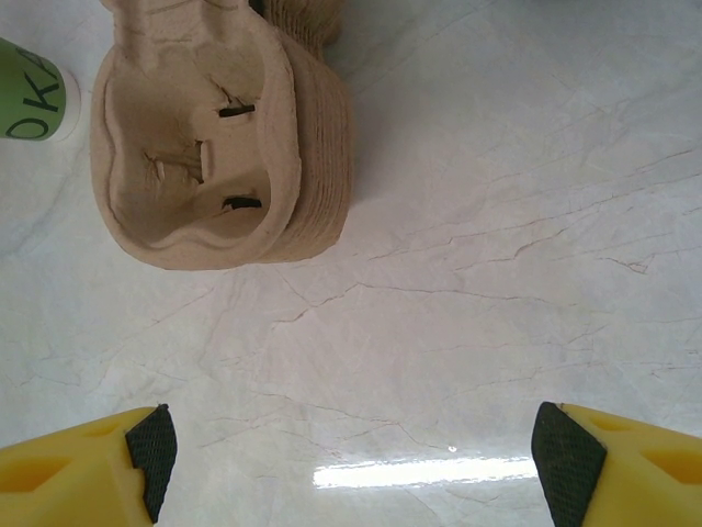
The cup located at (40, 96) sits 35cm from the gripper's fingertips.
